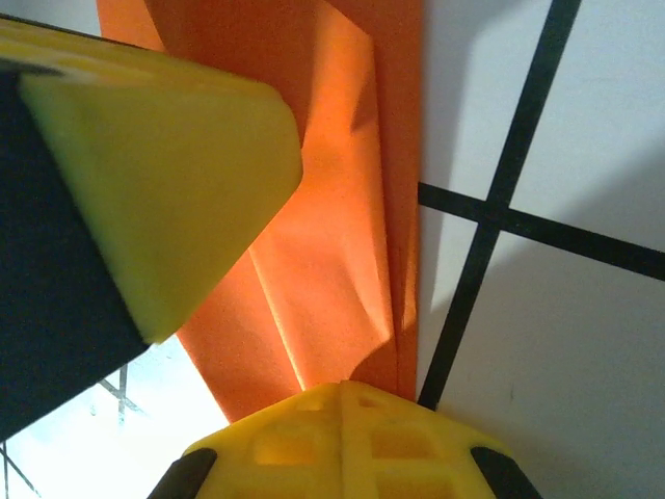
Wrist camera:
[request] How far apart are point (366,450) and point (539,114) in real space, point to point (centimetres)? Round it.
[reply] 6 centimetres
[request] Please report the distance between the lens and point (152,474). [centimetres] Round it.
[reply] 15 centimetres
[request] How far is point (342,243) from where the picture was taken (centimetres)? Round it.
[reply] 8 centimetres
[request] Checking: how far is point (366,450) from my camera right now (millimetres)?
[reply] 63 millimetres
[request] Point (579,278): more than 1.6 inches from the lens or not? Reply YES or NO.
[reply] YES
